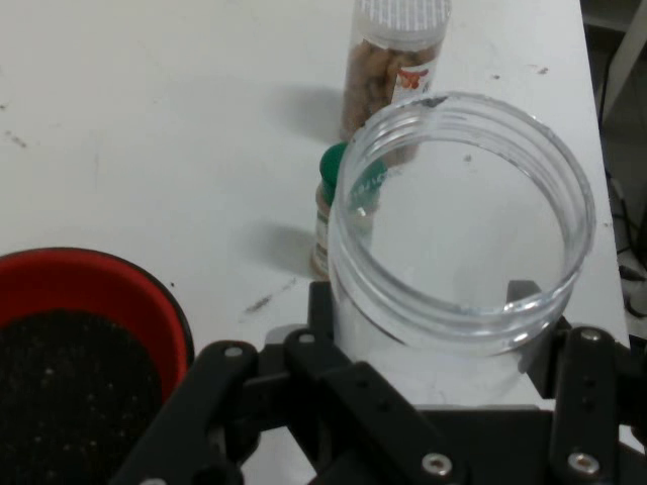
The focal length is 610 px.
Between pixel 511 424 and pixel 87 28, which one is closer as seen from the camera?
pixel 511 424

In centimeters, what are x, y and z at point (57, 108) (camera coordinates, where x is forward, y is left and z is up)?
(48.8, 21.1, 10.5)

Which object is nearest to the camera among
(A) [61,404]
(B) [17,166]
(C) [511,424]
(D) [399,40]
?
(C) [511,424]

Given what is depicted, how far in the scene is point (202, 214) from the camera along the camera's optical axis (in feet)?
1.426

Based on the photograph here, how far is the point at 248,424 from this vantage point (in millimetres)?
138

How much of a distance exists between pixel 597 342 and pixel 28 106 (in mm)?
475

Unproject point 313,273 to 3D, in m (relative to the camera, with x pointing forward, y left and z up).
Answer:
(0.410, 0.007, -0.021)

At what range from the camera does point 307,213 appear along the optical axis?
0.441 m

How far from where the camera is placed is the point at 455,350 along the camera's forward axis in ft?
0.489

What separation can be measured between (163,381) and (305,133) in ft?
0.782

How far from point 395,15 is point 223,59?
0.198 metres

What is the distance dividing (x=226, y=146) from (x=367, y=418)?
15.51 inches

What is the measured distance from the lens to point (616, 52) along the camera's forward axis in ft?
3.834

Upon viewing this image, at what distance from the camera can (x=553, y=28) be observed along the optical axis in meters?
0.598

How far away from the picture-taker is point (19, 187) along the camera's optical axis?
0.439 meters

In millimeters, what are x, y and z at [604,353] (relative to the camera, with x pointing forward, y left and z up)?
(133, -60, -24)

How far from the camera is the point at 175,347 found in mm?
309

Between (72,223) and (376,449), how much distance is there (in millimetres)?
374

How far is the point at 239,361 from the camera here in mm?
136

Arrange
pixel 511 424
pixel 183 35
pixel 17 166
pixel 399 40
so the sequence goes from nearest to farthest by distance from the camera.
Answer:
1. pixel 511 424
2. pixel 399 40
3. pixel 17 166
4. pixel 183 35

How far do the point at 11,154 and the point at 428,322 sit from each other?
0.413m

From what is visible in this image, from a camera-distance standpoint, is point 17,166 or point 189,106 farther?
point 189,106

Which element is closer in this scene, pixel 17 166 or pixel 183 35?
pixel 17 166
